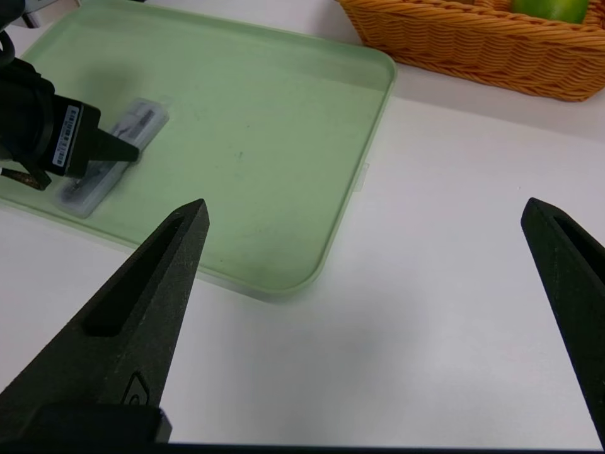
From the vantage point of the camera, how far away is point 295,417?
0.260m

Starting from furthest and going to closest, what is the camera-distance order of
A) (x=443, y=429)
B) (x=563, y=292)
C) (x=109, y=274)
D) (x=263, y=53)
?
1. (x=263, y=53)
2. (x=109, y=274)
3. (x=443, y=429)
4. (x=563, y=292)

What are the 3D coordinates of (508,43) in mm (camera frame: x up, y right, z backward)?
(153, 172, -332)

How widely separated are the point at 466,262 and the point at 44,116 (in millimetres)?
324

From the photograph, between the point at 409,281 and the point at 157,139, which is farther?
the point at 157,139

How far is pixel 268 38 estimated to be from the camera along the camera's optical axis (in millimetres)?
448

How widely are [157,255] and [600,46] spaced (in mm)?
347

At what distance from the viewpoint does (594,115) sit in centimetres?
36.9

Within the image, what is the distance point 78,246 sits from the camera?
0.337 metres

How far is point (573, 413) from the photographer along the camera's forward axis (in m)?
0.246

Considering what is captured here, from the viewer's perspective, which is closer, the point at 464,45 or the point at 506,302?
the point at 506,302

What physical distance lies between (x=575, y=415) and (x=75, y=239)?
38.3 cm

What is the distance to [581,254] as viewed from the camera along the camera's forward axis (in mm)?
101

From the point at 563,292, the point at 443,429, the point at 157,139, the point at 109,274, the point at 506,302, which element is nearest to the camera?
the point at 563,292

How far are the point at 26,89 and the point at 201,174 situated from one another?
0.133 m

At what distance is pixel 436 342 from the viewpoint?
0.905 ft

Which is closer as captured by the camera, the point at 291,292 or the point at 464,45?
the point at 291,292

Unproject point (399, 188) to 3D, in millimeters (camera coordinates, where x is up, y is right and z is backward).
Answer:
(32, 83, -343)

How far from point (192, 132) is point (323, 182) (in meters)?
0.136

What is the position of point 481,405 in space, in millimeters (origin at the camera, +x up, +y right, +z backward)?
(-115, 115, -253)

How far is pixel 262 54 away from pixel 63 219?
251mm

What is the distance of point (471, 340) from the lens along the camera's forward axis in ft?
0.901

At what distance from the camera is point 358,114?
38.7 cm
